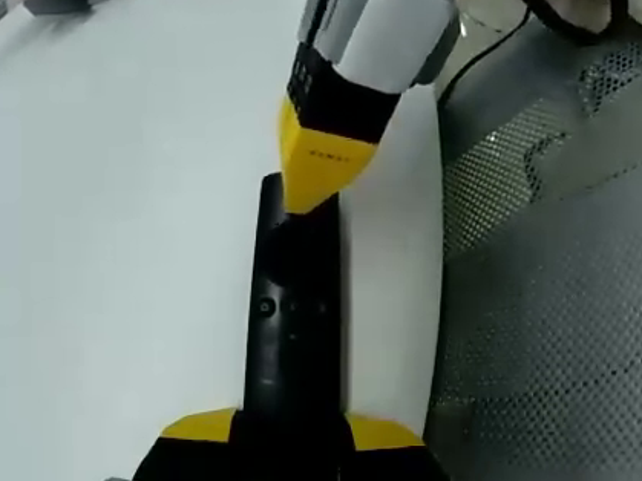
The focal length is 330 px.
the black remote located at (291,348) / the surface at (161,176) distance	12.3 cm
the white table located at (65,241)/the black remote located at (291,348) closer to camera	the black remote
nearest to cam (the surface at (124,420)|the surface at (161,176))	the surface at (124,420)
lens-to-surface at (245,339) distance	13.8 cm
